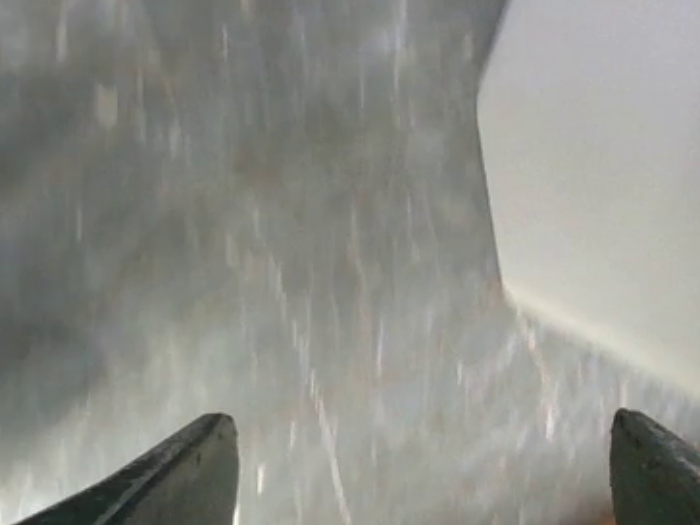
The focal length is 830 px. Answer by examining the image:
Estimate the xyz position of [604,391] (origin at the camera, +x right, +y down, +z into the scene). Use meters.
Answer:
(0.099, 0.050, 0.313)

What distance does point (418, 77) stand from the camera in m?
0.19

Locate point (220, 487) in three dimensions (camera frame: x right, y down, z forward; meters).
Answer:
(-0.021, 0.037, 0.135)

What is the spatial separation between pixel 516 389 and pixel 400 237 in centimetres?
8.7

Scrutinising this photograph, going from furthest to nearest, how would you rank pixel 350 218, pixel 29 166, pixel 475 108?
pixel 475 108 > pixel 350 218 > pixel 29 166

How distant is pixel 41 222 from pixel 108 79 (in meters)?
0.03

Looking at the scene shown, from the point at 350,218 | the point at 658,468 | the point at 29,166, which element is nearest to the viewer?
the point at 658,468

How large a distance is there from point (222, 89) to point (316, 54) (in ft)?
0.07

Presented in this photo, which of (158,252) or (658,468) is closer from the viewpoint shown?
(658,468)

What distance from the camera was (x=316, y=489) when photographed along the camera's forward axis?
20.5cm

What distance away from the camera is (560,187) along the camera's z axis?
0.652ft

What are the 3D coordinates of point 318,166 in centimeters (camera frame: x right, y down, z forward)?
(-0.6, -2.0, 17.6)

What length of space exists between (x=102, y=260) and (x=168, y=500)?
0.05 metres

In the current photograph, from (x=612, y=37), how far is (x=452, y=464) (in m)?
0.13

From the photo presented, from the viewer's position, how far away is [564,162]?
0.20 m

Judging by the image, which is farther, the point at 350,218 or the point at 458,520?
the point at 458,520

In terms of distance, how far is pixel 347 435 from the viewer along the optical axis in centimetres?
20.7

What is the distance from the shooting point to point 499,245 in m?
0.23

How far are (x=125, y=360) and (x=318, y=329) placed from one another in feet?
0.16

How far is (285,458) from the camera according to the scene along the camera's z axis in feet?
0.64

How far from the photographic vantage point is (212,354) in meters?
0.17

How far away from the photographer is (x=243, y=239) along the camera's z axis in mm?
168
